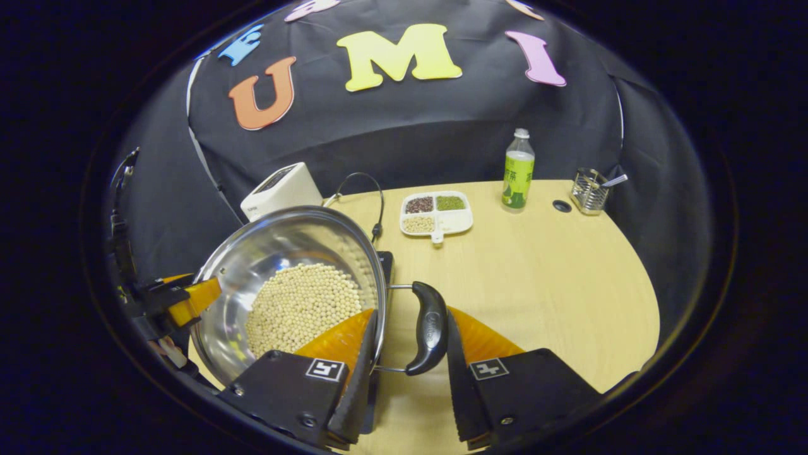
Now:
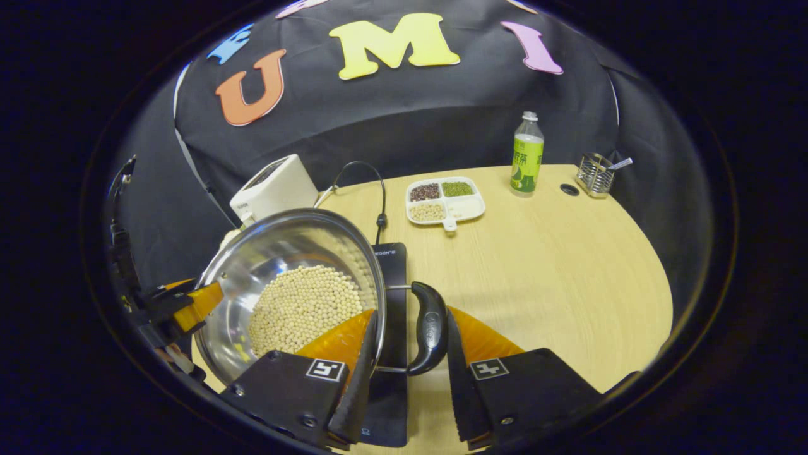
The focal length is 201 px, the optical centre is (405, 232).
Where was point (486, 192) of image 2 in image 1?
[476, 207]
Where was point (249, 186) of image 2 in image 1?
[259, 191]
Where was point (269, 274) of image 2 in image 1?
[268, 271]
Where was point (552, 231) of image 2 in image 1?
[537, 247]
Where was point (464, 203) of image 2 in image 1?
[454, 217]
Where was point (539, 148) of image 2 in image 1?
[529, 166]
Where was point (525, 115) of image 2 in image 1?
[517, 132]
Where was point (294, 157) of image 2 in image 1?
[302, 164]
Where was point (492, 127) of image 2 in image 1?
[491, 141]
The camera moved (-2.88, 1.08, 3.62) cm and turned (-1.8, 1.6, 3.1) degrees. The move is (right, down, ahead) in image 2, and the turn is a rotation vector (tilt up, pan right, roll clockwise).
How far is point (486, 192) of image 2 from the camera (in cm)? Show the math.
Match in image 1: (476, 207)
Lens distortion: too large to triangulate
Depth by eye: about 44.3 cm
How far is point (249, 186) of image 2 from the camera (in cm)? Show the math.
Match in image 1: (259, 191)
Lens distortion: too large to triangulate
Depth by eye: about 34.3 cm
